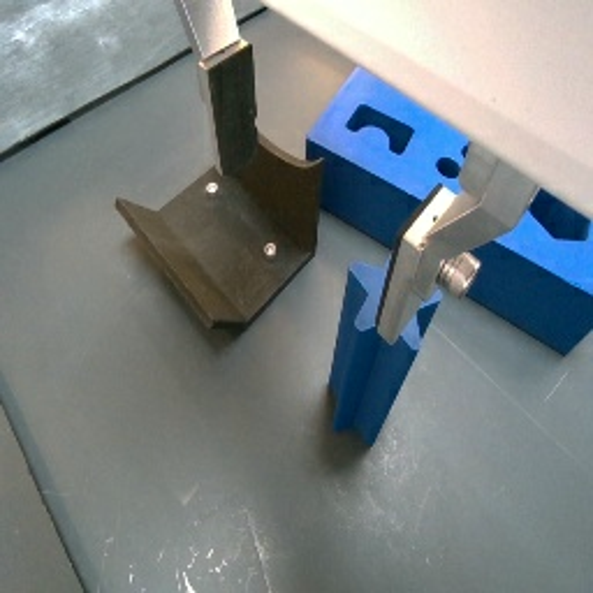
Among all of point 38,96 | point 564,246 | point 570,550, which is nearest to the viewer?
point 570,550

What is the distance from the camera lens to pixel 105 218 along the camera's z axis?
1.047 feet

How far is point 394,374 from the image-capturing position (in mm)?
173

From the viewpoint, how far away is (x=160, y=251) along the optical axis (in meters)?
0.26

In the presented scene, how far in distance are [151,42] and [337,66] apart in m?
0.22

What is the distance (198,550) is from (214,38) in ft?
0.65

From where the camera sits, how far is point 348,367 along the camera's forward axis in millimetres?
181

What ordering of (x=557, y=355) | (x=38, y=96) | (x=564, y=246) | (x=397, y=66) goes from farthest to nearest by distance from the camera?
(x=38, y=96), (x=557, y=355), (x=564, y=246), (x=397, y=66)

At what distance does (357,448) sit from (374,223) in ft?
0.45

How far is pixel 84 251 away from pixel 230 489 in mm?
198

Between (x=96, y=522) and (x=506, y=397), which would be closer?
(x=96, y=522)

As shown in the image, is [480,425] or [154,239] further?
[154,239]

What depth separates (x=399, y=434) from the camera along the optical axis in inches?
9.38

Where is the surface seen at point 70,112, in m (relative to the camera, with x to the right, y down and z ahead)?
(-0.231, -0.146, 0.378)

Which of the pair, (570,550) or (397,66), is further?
(570,550)

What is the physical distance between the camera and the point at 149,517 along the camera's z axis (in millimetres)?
216

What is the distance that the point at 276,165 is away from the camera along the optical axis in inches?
10.79

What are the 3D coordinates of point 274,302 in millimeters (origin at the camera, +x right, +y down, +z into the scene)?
(-12, 3, 282)

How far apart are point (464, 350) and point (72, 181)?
360 millimetres

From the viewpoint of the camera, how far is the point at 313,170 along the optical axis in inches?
9.70

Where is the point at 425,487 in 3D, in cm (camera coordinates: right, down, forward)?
(8.4, 9.0, 22.4)

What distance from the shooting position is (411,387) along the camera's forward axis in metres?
0.25
